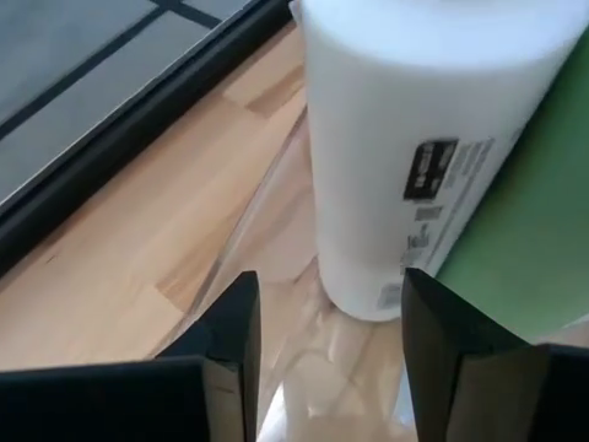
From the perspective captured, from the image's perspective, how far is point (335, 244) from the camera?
12.9cm

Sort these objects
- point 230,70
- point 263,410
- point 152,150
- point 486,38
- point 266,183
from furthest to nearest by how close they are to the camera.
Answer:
point 230,70 → point 152,150 → point 266,183 → point 263,410 → point 486,38

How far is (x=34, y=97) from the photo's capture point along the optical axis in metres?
1.550

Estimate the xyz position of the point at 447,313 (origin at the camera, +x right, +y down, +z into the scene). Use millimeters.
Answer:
(29, 18, 77)

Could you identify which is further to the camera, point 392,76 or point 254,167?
point 254,167

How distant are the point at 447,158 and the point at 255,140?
0.552 ft

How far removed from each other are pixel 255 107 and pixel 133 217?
10.0 centimetres

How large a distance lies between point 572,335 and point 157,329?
0.182 meters

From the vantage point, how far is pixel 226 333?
7.3 centimetres

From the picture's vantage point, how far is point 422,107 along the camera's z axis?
68mm

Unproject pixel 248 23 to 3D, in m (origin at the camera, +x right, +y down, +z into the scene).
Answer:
(-0.031, -0.132, 0.266)

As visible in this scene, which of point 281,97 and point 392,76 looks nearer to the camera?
point 392,76

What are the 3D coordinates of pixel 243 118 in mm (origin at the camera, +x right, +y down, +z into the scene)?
(-32, -63, 246)

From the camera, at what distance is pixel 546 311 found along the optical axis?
12.3 cm

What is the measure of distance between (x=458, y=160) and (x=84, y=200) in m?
0.210

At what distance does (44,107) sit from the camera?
4.968 feet

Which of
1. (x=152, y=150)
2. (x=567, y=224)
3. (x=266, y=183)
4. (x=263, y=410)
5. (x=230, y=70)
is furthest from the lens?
(x=230, y=70)

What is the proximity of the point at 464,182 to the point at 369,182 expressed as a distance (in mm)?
21

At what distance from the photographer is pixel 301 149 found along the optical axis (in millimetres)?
229

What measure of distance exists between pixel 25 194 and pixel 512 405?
240mm

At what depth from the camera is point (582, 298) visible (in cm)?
11.1

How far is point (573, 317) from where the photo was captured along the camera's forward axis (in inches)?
4.82

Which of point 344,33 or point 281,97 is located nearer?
point 344,33
